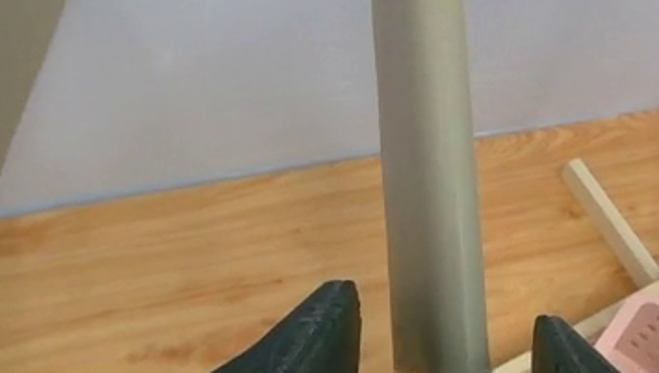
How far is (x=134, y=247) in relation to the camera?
2.070 ft

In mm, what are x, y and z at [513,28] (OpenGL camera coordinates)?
(135, 116, -581)

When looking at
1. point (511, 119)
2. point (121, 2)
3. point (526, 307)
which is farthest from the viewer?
point (511, 119)

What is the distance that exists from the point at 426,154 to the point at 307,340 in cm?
4.1

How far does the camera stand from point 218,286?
61.8cm

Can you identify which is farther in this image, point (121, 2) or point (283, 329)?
point (121, 2)

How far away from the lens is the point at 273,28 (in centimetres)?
52.8

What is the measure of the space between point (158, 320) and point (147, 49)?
7.89 inches

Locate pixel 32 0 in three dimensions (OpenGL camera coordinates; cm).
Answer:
(-4.3, 2.7, -12.5)

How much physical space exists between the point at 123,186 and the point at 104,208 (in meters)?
0.024

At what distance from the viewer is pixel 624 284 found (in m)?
0.636

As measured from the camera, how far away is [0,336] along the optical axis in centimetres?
59.1

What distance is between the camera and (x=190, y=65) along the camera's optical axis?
542 mm

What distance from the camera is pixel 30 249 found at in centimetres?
62.6

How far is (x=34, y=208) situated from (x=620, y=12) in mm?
470

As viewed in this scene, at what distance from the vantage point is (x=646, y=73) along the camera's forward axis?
0.673m

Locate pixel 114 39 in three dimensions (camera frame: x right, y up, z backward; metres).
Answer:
(-0.127, 0.087, -0.506)

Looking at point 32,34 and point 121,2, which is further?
point 121,2

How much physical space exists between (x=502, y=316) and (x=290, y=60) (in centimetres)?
25.4

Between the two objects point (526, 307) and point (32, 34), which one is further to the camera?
point (526, 307)

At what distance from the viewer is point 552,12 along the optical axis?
1.883 feet

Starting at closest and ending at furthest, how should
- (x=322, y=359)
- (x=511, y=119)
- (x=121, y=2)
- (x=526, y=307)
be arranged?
1. (x=322, y=359)
2. (x=121, y=2)
3. (x=526, y=307)
4. (x=511, y=119)

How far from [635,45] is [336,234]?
0.289 meters
